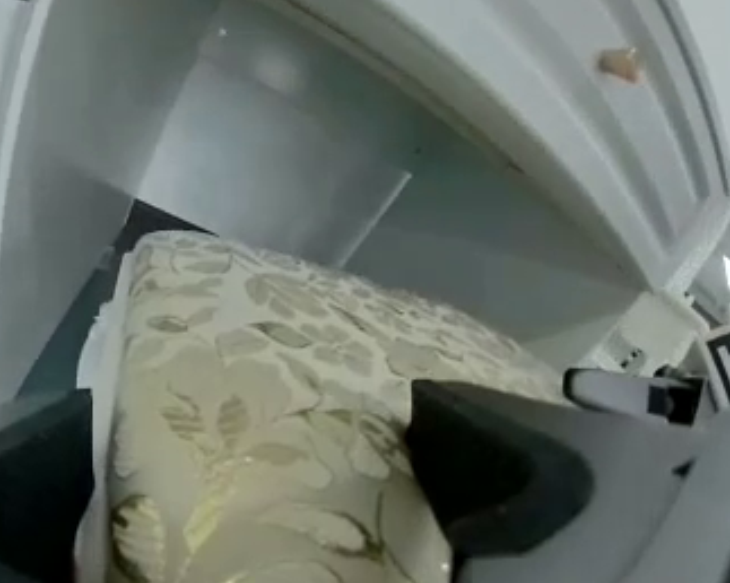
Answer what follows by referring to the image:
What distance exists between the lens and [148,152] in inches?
22.81

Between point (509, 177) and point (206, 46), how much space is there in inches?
25.52

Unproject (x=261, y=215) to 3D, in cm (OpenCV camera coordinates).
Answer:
(-26.5, -19.4, 84.4)

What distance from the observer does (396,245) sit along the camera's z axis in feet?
2.713

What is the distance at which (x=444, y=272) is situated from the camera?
0.681 metres

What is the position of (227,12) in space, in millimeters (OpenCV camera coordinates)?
(-240, -552, 494)

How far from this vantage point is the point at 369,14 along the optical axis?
15.6 cm

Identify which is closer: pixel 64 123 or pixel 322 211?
pixel 64 123

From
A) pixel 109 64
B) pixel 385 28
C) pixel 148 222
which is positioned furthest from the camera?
pixel 148 222

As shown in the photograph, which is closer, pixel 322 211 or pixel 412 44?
pixel 412 44

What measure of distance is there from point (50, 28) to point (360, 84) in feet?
2.211

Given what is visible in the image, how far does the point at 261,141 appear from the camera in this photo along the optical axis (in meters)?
0.707

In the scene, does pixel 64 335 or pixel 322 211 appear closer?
pixel 64 335

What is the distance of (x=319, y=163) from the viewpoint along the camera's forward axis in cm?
78.2

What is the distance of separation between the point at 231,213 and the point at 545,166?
0.749 metres

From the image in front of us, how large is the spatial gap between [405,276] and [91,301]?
66.3cm

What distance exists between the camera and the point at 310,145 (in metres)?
0.744

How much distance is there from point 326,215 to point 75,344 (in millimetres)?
659

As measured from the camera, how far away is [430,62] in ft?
0.608

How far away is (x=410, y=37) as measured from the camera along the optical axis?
16.0 centimetres

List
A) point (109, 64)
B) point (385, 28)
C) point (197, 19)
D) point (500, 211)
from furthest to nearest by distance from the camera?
point (500, 211)
point (197, 19)
point (109, 64)
point (385, 28)

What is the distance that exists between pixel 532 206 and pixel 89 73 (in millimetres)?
612

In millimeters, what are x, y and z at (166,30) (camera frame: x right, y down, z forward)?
(-226, -319, 288)
